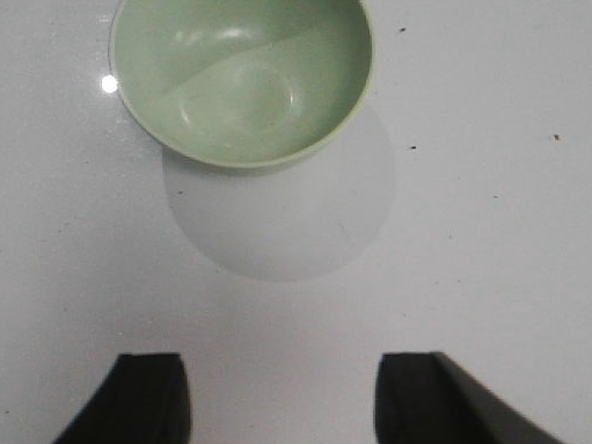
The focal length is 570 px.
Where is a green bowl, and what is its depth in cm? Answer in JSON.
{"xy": [242, 71], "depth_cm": 35.5}
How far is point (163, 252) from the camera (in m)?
0.319
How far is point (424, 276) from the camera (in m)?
0.320
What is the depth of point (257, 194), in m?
0.331
